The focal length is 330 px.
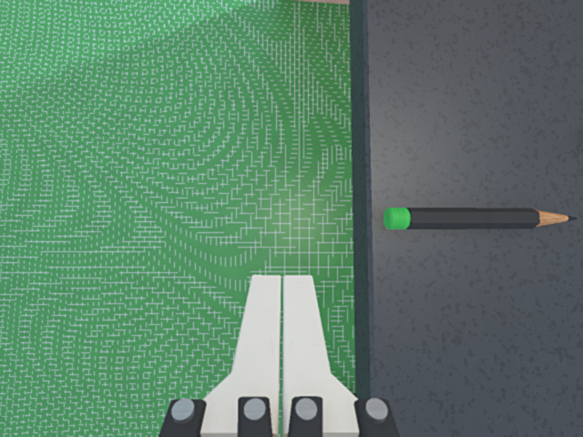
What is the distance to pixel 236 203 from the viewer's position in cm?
91.5

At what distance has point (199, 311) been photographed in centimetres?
87.8

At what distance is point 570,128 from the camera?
182 millimetres

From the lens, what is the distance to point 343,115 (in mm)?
970

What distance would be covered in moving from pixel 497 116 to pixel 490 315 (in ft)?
0.35

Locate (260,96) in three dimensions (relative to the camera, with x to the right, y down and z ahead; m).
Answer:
(-0.091, -0.353, 0.952)

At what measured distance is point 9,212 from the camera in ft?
2.82

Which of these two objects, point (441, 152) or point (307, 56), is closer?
point (441, 152)

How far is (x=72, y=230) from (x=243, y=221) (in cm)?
45.0

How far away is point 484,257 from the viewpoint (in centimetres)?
17.0

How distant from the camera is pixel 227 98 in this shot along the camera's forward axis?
37.09 inches

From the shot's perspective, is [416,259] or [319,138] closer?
[416,259]

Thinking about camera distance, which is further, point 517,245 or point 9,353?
point 9,353

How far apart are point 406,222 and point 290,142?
32.37 inches

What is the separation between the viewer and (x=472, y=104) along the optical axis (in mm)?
178

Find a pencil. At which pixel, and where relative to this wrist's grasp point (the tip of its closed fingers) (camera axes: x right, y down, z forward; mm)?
(469, 218), offset (91, -29, 43)

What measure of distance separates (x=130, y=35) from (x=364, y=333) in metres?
1.08

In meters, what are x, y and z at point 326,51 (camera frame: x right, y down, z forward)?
(0.105, -0.502, 0.985)
